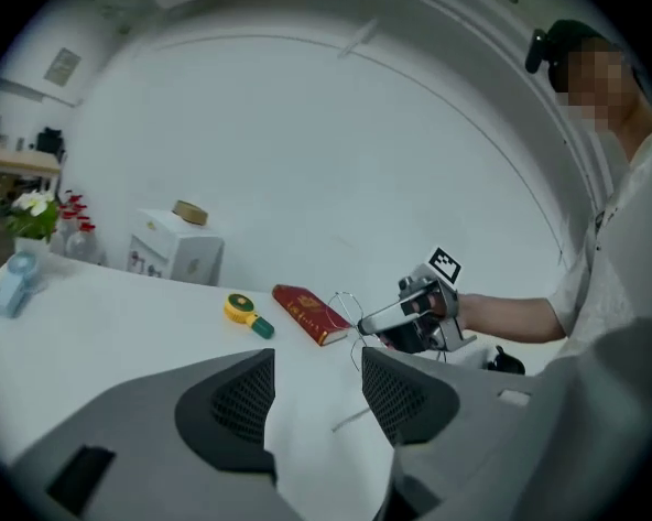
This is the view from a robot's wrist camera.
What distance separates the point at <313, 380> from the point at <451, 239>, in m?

Around 0.918 m, point to point.

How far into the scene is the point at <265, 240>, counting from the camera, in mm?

It's about 745 mm away.

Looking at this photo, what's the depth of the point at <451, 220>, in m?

It's roughly 0.764 m from the lens.

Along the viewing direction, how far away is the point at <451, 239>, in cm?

Roughly 77.5 cm from the viewpoint.

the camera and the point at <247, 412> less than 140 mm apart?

yes

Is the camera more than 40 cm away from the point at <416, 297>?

no

